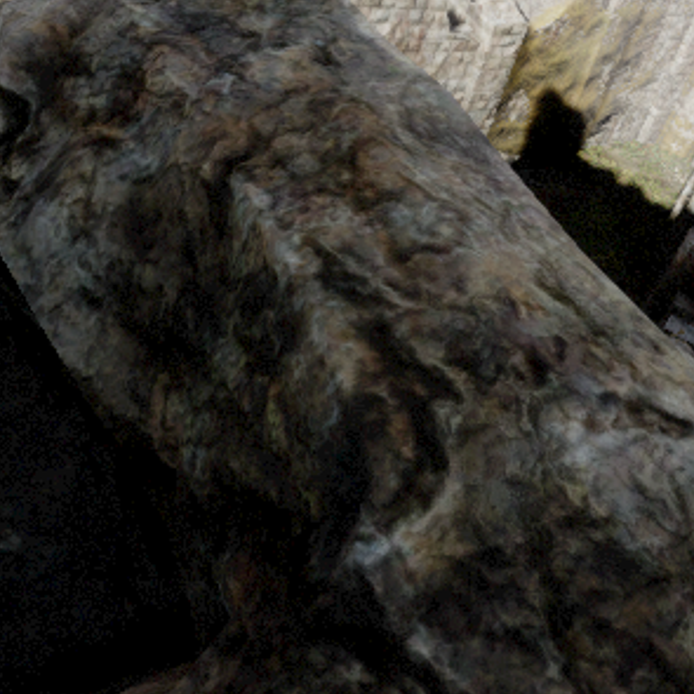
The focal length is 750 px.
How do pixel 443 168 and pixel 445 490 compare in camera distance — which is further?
pixel 443 168

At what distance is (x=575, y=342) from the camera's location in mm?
1453

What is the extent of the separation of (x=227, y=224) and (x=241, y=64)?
1.76ft

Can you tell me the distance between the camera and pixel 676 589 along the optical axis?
116 centimetres

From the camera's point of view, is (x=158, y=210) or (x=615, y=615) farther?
(x=158, y=210)

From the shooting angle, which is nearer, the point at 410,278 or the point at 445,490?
the point at 445,490

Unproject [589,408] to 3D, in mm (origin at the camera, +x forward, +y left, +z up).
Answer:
(1367, -462, -117)

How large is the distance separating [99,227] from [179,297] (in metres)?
0.31

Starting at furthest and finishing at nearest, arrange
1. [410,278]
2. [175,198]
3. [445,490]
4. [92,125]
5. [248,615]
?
[92,125] > [175,198] > [410,278] > [248,615] > [445,490]

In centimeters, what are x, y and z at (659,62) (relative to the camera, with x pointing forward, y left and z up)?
(2608, -1150, 1050)

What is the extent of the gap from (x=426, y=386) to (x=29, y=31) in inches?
67.6

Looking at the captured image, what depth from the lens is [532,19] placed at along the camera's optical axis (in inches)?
882

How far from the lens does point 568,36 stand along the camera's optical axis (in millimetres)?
22828

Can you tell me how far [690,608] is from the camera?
3.75 ft

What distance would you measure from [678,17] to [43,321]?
2842cm

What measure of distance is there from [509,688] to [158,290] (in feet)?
3.94

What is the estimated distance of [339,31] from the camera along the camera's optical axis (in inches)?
84.3

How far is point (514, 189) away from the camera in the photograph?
177 centimetres

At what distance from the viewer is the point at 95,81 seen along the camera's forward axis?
7.29 ft

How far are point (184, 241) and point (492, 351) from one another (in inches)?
32.0

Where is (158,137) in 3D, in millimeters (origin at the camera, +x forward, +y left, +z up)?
(1985, 432, 508)

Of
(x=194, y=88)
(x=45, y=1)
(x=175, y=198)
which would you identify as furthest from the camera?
(x=45, y=1)

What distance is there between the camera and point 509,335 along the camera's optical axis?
4.69 feet
